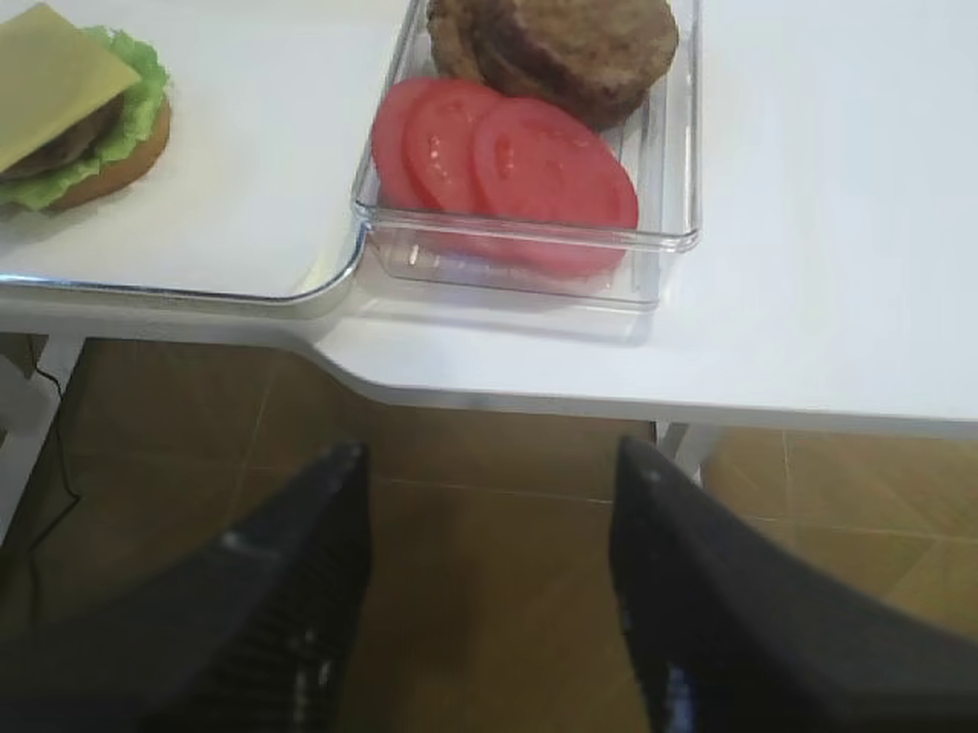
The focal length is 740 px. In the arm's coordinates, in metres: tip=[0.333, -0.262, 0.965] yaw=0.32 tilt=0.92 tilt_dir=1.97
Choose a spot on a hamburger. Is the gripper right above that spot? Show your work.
Hamburger: pixel (86, 121)
Where the gripper would land: (534, 673)
Offset right in the picture: about -0.184 m
Offset up in the picture: about 0.215 m
Picture right, in the arm's axes = (cos(yaw), sin(yaw)) = (cos(0.32), sin(0.32)) = (0.949, 0.315)
Picture up, in the arm's axes = (-sin(yaw), cos(yaw)) = (-0.315, 0.949)
Move = offset right * picture right + offset up * picture up = -0.184 * (0.949, 0.315) + 0.215 * (-0.315, 0.949) = (-0.242, 0.146) m
Goal = tip + move = (0.333, -0.262) + (-0.242, 0.146) = (0.091, -0.116) m
Length of the move = sqrt((-0.242)^2 + 0.146^2) = 0.283 m
Lined up (within 0.02 m)? 0.283 >= 0.02, so no
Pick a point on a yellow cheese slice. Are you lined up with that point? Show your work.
Yellow cheese slice: pixel (58, 75)
Where the gripper would land: (534, 673)
Offset right in the picture: about -0.202 m
Offset up in the picture: about 0.240 m
Picture right, in the arm's axes = (cos(yaw), sin(yaw)) = (cos(0.32), sin(0.32)) = (0.949, 0.315)
Picture up, in the arm's axes = (-sin(yaw), cos(yaw)) = (-0.315, 0.949)
Move = offset right * picture right + offset up * picture up = -0.202 * (0.949, 0.315) + 0.240 * (-0.315, 0.949) = (-0.267, 0.164) m
Goal = tip + move = (0.333, -0.262) + (-0.267, 0.164) = (0.066, -0.098) m
Length of the move = sqrt((-0.267)^2 + 0.164^2) = 0.313 m
Lined up (within 0.02 m)? 0.313 >= 0.02, so no
